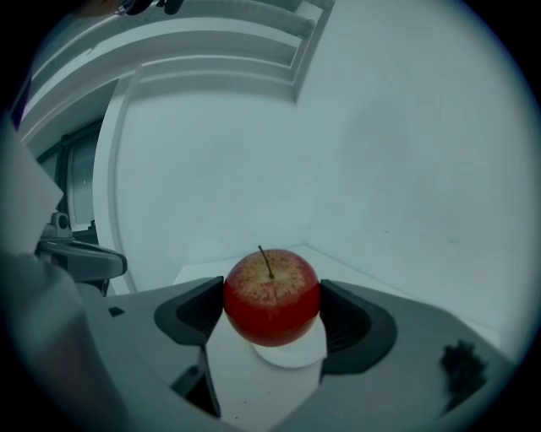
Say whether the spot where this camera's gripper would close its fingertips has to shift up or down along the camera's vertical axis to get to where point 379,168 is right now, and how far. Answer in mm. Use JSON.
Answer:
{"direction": "up", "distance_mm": 190}

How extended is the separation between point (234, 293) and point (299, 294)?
42 mm

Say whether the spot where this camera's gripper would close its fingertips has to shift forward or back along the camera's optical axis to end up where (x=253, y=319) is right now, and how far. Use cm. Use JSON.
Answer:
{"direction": "back", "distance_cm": 4.4}

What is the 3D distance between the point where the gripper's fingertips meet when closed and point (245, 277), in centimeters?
3.0

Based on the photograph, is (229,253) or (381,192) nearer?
(381,192)

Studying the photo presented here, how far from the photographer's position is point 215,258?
537 mm

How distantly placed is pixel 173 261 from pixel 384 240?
0.793 meters

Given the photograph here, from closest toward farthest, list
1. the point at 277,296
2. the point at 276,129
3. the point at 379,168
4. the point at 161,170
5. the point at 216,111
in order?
the point at 277,296
the point at 379,168
the point at 161,170
the point at 216,111
the point at 276,129

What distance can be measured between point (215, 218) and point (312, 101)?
71.7cm

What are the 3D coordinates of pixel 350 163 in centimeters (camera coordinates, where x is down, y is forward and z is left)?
(-18.0, 38.2, -27.2)

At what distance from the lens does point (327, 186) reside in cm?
49.9

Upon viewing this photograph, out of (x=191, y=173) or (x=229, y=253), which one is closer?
(x=191, y=173)

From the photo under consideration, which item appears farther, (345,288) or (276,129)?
(276,129)

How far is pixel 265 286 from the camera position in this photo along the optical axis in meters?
0.072

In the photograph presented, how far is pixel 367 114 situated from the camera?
280 mm

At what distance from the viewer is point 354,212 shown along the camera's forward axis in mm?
393

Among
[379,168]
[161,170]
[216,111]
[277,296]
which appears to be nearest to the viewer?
[277,296]

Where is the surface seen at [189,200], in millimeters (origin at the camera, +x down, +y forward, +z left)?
(-62, 474, 337)

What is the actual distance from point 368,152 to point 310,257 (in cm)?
45.2

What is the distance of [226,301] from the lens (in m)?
0.075

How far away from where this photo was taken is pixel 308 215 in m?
0.630

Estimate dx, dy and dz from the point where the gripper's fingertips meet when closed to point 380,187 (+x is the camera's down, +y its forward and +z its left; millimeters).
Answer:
(-133, 191, -322)

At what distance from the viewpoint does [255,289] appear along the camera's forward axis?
0.233ft

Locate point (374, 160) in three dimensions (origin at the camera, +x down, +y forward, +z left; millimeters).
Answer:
(-163, 303, -305)

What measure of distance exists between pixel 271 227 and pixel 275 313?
22.32 inches

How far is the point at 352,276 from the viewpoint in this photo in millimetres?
360

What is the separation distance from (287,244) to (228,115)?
71.1 centimetres
